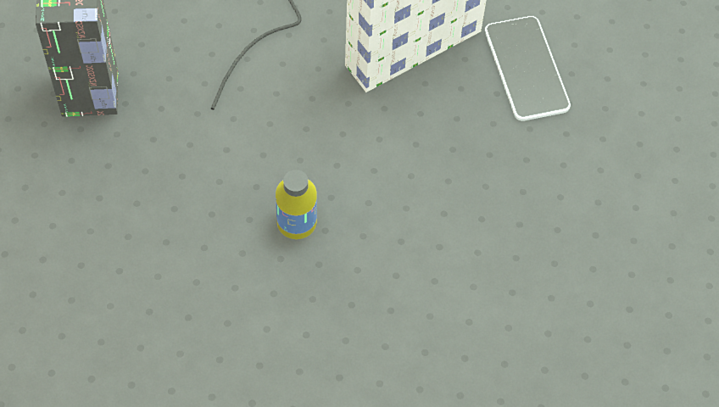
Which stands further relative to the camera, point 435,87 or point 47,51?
point 435,87

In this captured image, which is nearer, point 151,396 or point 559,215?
point 151,396

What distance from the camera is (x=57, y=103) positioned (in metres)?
1.900

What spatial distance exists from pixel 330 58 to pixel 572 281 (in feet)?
1.484

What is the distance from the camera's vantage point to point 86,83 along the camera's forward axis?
182.7cm

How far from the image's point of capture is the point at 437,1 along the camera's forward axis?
1.842 m

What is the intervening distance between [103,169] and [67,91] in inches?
4.31

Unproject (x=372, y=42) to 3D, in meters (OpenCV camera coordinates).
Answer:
(0.017, -0.205, 1.828)

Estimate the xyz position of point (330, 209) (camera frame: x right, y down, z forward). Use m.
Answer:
(-0.037, 0.008, 1.833)

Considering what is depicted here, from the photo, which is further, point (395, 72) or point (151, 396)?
point (395, 72)

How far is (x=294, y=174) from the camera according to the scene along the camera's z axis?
173.6 centimetres

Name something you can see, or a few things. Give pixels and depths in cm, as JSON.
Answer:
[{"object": "bottle", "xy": [296, 205], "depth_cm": 174.3}, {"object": "phone", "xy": [526, 69], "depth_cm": 193.8}]

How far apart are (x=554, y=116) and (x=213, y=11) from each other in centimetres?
49.1

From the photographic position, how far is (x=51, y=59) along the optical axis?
1.777 metres

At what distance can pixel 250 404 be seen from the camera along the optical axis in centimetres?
170.1

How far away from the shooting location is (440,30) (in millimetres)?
1907

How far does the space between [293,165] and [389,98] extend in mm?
165

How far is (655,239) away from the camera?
1824mm
